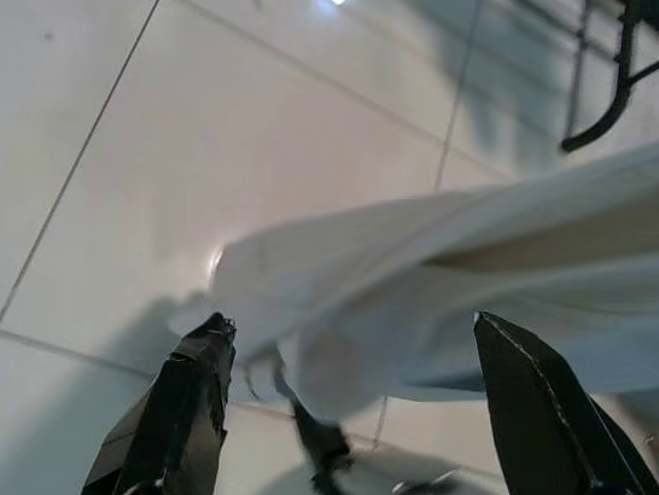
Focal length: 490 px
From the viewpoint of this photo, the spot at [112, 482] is 6.8 centimeters away.
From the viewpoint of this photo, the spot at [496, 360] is 10.2 centimeters away.
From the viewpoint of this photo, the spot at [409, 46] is 85.6 centimeters away.
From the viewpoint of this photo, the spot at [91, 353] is 56.6 centimeters away.
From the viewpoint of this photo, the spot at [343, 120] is 78.3 centimeters away.
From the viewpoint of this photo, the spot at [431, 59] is 87.1 centimeters away.
